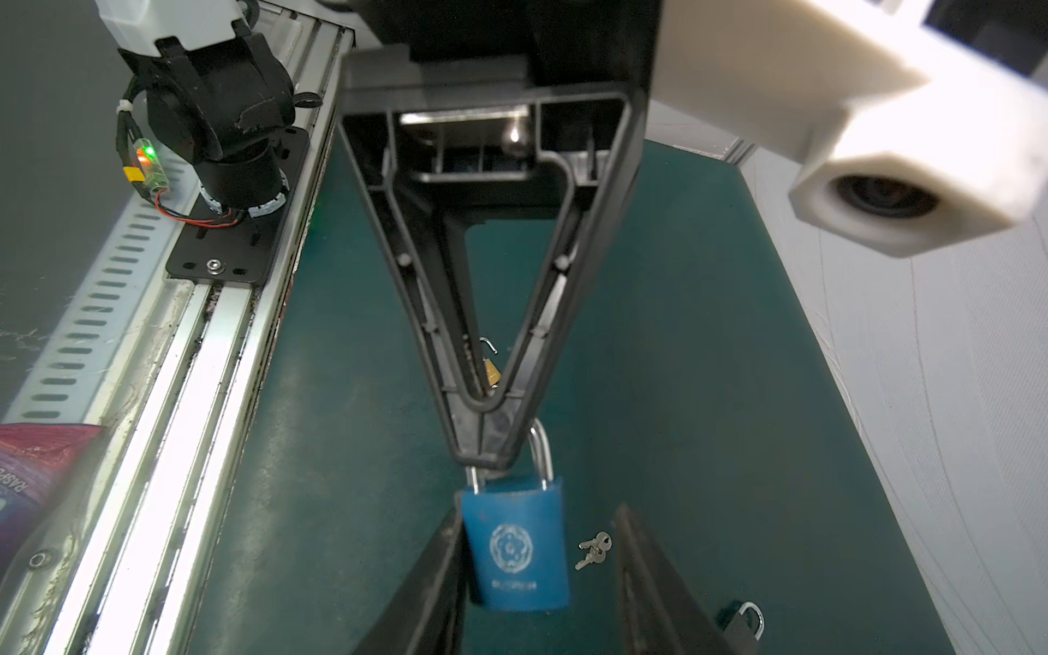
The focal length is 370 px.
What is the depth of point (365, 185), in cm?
7.9
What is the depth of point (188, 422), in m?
0.276
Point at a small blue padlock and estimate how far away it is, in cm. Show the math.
Pixel: (511, 512)
Endpoints: (463, 520), (562, 513)
Apparent size = √((562 − 463)² + (520 − 513)²) = 99 px
True size ≈ 2.3 cm
Distance from the camera = focal length × true size ÷ apparent size = 370 × 2.3 ÷ 99 = 8.6 cm
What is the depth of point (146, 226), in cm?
32.4
